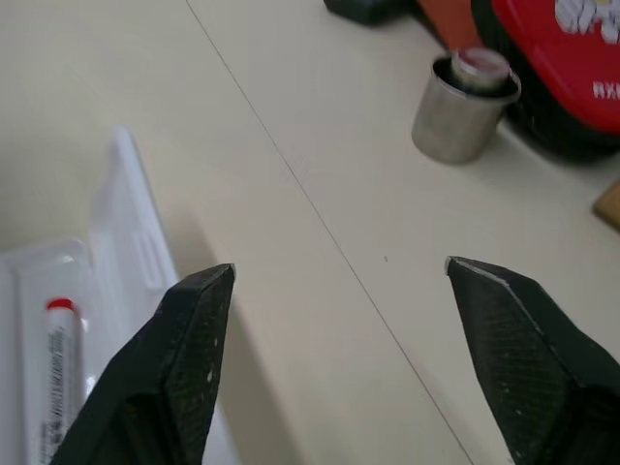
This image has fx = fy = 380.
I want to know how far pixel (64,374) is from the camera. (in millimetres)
213 mm
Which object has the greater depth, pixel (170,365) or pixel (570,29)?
pixel (570,29)
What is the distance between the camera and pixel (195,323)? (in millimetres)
72 mm
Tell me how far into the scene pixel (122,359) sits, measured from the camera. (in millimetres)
62 mm
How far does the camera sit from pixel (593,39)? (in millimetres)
353 mm
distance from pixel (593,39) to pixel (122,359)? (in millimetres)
465 mm
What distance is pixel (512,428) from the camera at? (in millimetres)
73 mm
